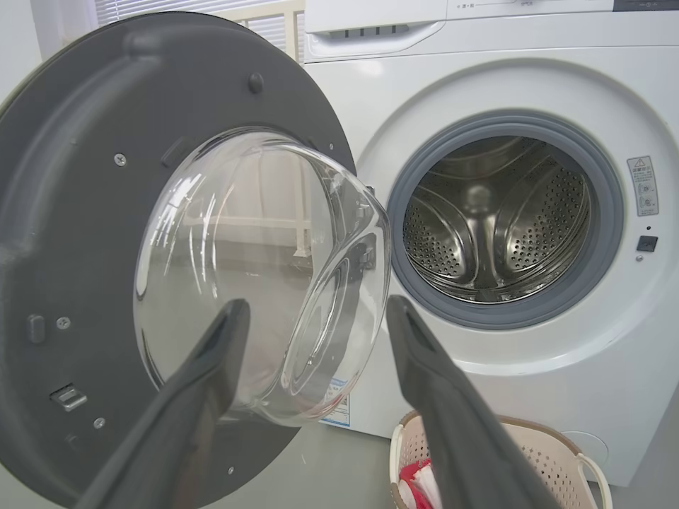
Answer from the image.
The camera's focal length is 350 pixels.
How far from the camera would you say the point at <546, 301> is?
approximately 0.560 metres

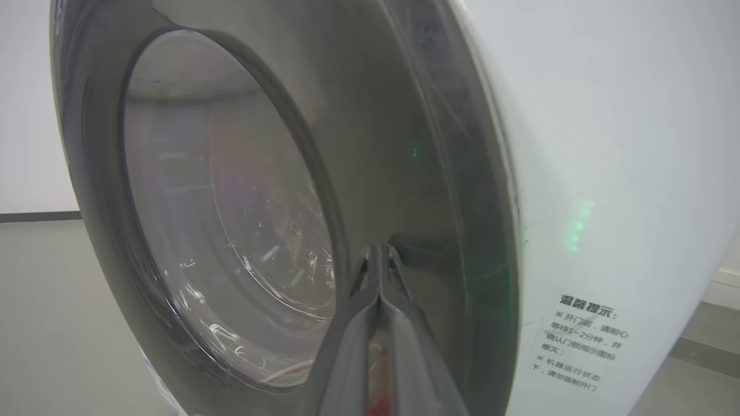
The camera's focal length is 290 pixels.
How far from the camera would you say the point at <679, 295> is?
approximately 0.113 metres

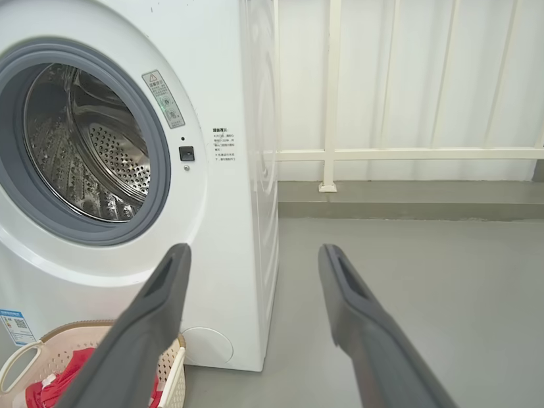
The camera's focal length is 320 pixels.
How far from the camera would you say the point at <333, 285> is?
approximately 0.097 metres

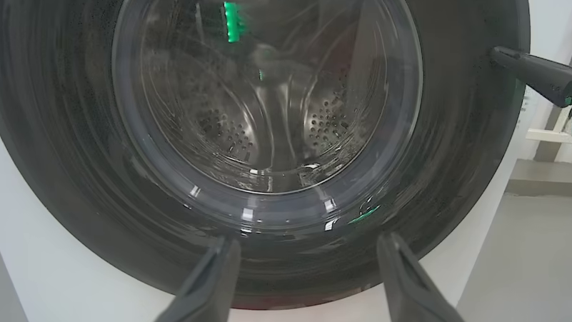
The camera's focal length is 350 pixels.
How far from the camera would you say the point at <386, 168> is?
approximately 0.405 metres

